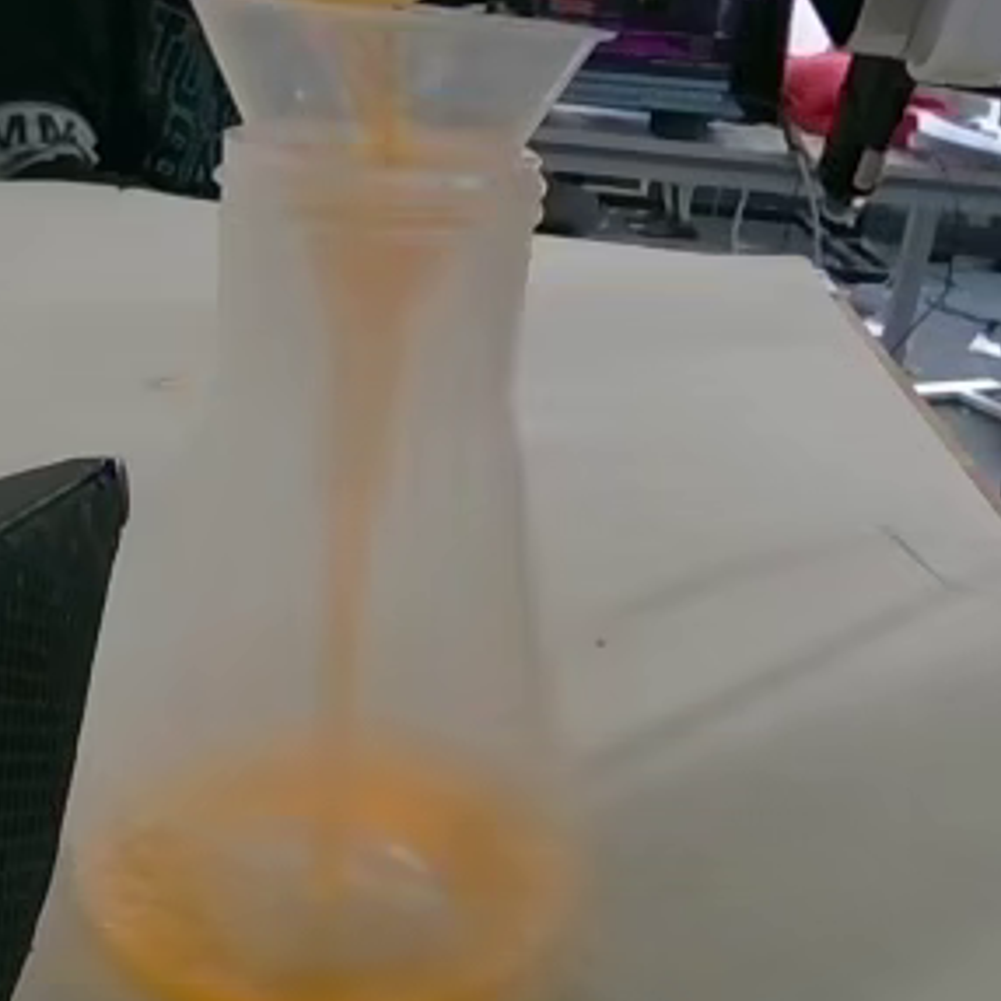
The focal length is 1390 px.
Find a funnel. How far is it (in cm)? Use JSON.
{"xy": [477, 82], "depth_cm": 15.7}
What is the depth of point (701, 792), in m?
0.273
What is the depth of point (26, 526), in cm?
8.2
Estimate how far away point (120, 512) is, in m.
0.104
